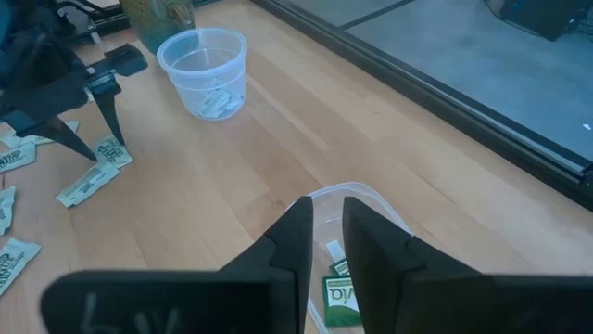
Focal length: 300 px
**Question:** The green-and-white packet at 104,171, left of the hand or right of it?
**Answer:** Measured against the claw, the green-and-white packet at 104,171 lies left.

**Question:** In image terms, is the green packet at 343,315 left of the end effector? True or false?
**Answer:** False

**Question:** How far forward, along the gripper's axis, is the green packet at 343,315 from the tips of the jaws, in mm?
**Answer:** Ignoring sideways offset, the green packet at 343,315 is ahead of the fingertips along the approach axis by 91 millimetres.

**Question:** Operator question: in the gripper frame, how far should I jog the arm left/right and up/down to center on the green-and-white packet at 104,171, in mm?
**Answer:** The in-plane displacement from the gripper axis to the green-and-white packet at 104,171 amounts to 240 millimetres left and 76 millimetres down.

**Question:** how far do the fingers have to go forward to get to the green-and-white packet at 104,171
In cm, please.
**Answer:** The approach-axis offset between the TCP and the green-and-white packet at 104,171 is 23.6 centimetres.

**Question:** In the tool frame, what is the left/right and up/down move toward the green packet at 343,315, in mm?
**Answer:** The in-plane displacement from the gripper axis to the green packet at 343,315 amounts to 28 millimetres right and 145 millimetres down.

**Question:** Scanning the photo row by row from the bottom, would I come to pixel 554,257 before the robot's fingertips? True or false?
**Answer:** True.

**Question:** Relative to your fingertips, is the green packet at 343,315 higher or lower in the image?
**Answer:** The green packet at 343,315 is lower in the image.

